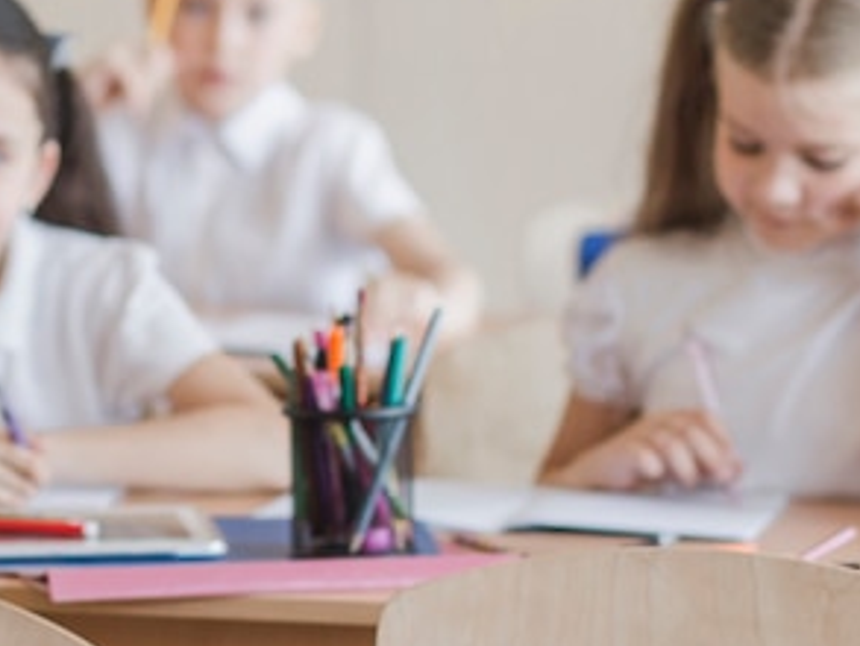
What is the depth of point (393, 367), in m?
3.462
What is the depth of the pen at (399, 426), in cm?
343.8
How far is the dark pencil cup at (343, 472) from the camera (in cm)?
345.0
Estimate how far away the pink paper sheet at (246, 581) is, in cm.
329.5
